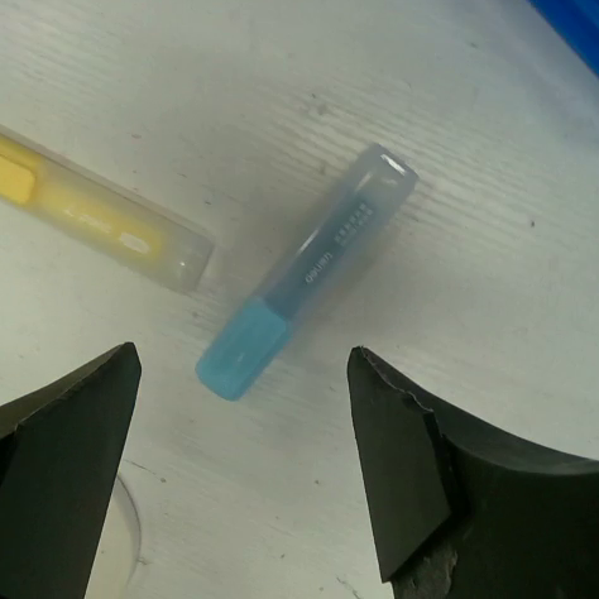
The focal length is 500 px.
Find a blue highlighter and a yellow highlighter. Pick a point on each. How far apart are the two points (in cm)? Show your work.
Blue highlighter: pixel (306, 271), depth ~ 19.0 cm
Yellow highlighter: pixel (73, 202), depth ~ 19.8 cm
Gap in the image plane ~ 9.6 cm
Depth gap = 19.8 - 19.0 = 0.8 cm
Straight-line distance = sqrt(gap in the image plane**2 + depth gap**2) = sqrt(9.6**2 + 0.8**2) = 9.6 cm
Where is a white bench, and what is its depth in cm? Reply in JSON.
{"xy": [516, 334], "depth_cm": 19.6}
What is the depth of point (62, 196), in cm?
19.8
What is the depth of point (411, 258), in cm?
19.5
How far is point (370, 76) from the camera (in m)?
0.183
